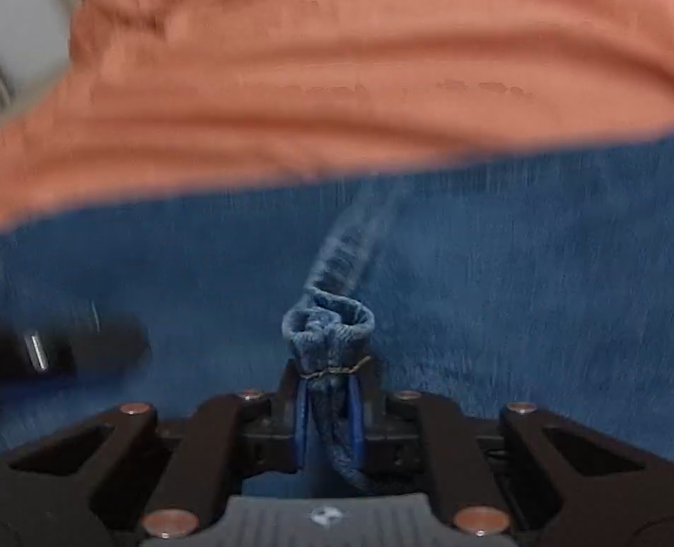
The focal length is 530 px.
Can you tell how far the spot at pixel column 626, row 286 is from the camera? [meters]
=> 0.191
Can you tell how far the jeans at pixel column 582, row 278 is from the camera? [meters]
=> 0.199
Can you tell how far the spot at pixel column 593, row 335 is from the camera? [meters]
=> 0.177
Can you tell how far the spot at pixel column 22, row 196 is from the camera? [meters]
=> 0.496
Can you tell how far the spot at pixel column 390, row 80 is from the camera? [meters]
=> 0.373
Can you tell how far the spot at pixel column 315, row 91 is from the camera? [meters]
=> 0.399
